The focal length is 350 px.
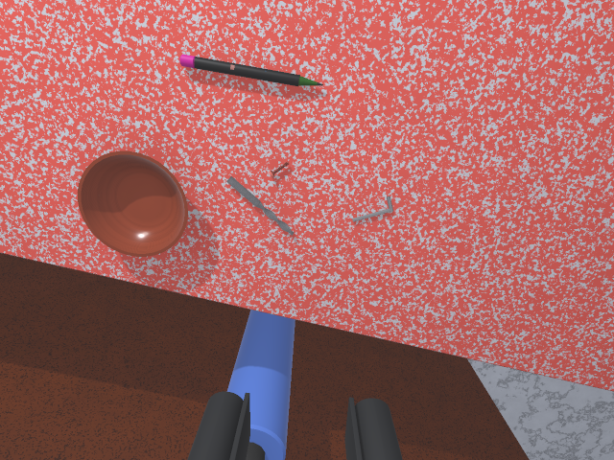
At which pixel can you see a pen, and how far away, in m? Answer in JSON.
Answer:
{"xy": [246, 71], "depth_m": 0.293}

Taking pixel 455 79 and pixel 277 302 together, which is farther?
pixel 277 302

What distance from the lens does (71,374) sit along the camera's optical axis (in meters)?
0.662

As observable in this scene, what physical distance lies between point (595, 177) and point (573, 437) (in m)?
1.890

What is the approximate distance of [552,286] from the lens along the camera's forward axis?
0.367m

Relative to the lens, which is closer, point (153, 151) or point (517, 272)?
point (153, 151)

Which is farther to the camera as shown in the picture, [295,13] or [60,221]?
[60,221]

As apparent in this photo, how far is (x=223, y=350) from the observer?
82.3 cm

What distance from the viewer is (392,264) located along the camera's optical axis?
36.0cm

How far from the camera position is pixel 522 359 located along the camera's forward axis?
39.8cm

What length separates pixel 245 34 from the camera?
0.292m

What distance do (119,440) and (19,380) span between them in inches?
8.73

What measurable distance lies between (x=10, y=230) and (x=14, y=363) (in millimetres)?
458

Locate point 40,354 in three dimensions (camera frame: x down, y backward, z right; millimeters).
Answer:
(240, -686, -515)

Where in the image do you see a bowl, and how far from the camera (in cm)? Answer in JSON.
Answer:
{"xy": [132, 203], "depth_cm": 33.7}

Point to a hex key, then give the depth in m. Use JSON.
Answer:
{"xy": [376, 213], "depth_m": 0.339}

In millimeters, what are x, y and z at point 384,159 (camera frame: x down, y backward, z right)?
(-65, -325, 71)

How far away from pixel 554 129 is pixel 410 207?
14.1 cm

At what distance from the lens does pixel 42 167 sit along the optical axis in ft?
1.084

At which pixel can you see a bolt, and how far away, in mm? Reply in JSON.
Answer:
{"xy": [277, 170], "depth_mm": 324}

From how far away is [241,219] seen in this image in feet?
1.134
